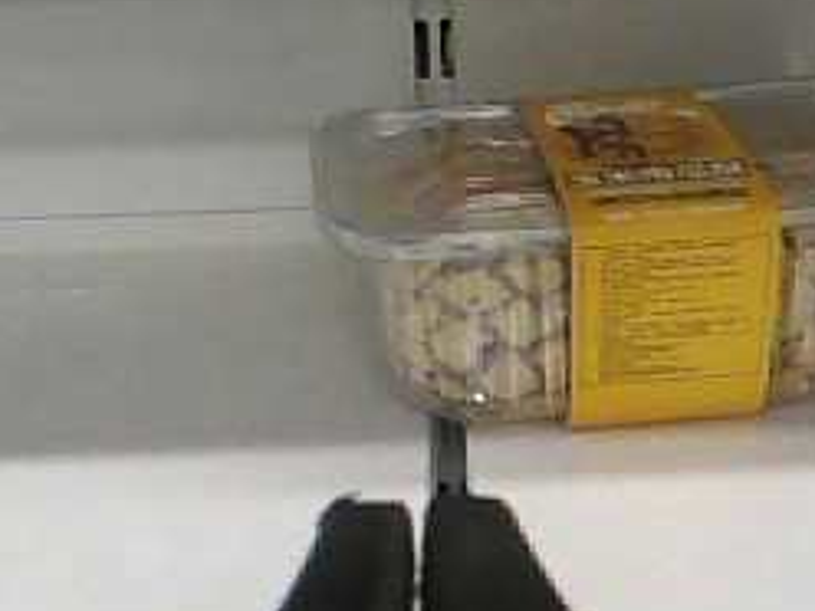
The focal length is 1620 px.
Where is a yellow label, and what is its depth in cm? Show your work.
Position in the image: (672, 215)
Opposite edges: (573, 263), (776, 246)
Apparent size = √((776 - 573)² + (263 - 246)²) = 204 px
True size ≈ 7.0 cm
Depth = focal length × true size / apparent size = 1620 × 7.0 / 204 = 55.6 cm
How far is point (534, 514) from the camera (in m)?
0.537
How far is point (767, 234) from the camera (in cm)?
55.8
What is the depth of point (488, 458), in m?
0.572
